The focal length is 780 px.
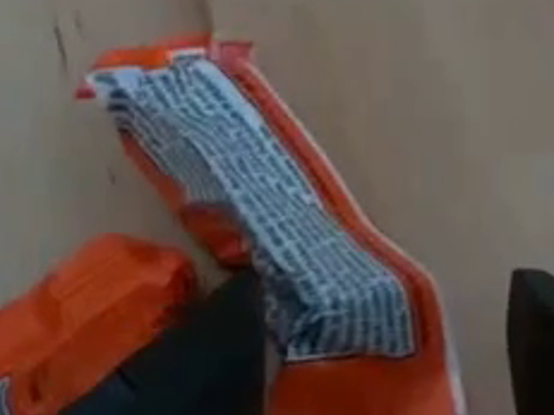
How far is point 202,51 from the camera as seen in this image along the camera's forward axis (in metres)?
0.134

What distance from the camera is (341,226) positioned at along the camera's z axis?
0.124m

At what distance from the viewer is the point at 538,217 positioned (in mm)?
138

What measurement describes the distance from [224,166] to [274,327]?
2.6 centimetres

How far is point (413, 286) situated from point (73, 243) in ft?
0.206

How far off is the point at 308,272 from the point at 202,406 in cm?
4.7

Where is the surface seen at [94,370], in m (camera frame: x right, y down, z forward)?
(-0.028, 0.025, 0.124)

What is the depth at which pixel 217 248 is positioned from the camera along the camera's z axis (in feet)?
0.434

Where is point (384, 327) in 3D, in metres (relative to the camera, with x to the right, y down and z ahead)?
(0.016, 0.018, 0.116)

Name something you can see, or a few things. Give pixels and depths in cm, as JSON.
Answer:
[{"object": "orange wrapper", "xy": [277, 248], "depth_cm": 11.7}]

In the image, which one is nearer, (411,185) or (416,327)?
(416,327)

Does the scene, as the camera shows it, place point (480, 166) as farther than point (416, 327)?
Yes

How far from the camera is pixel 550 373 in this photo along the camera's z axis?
0.086m

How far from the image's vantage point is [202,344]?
0.083m

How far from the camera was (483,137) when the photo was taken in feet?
0.473

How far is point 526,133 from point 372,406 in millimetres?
60

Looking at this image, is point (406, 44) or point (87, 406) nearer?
point (87, 406)

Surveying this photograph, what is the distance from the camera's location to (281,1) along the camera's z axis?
0.159m
